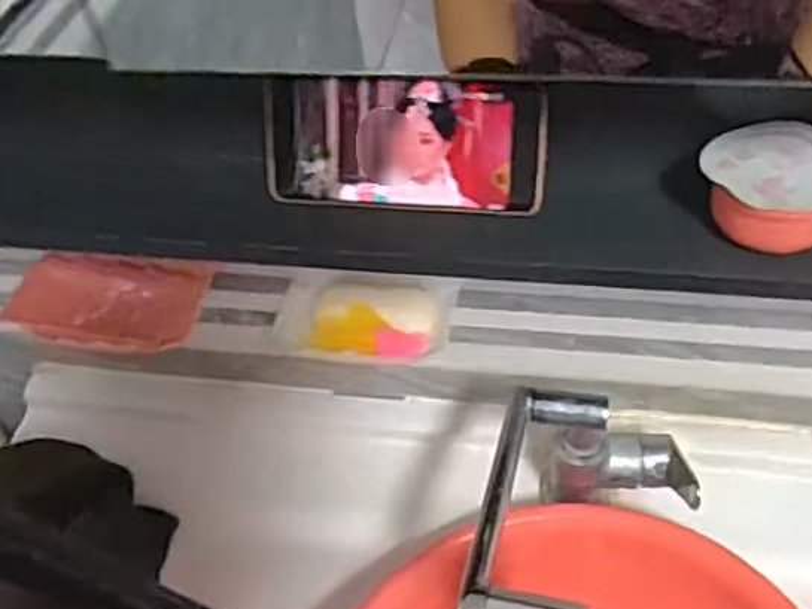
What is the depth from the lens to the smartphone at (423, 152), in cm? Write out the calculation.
Opposite edges: (266, 133), (546, 147)
Real span across the view ≈ 16.7 cm
Span in the image = √((546 - 266)² + (147 - 133)²) = 280 px
Focal length ≈ 890 px
Distance from the camera = focal length · real span / span in the image = 890 · 16.7 / 280 = 53.1 cm
